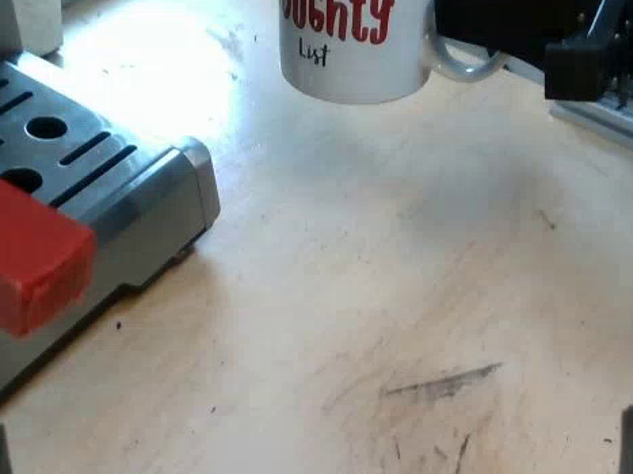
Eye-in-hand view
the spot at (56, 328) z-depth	0.343 metres.
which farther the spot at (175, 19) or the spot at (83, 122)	The spot at (175, 19).
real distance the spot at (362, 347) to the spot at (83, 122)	0.176 metres.
